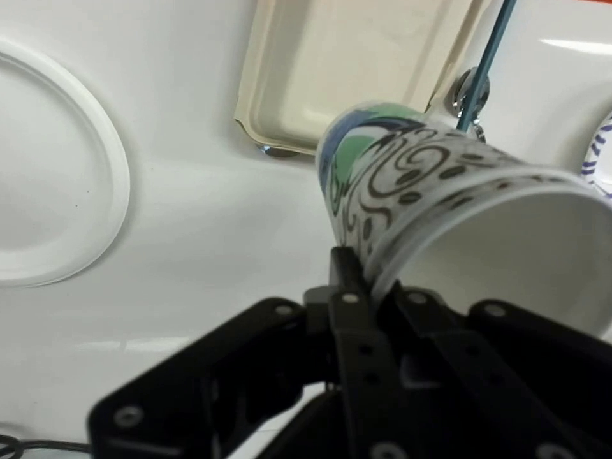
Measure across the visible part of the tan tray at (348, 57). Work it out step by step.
Physical size ≈ 14.6 cm
Edge pixels: (241, 77), (444, 77)
Size in the image = 444 - 241 = 203 px
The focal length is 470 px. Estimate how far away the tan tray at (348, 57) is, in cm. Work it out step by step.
Distance = focal length × physical size / size in the image = 470 × 14.6 / 203 = 33.8 cm
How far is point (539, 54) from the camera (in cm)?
40.1
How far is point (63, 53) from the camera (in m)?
0.352
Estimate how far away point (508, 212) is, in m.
0.180
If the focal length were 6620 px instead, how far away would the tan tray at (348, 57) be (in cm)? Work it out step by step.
Distance = focal length × physical size / size in the image = 6620 × 14.6 / 203 = 476.1 cm
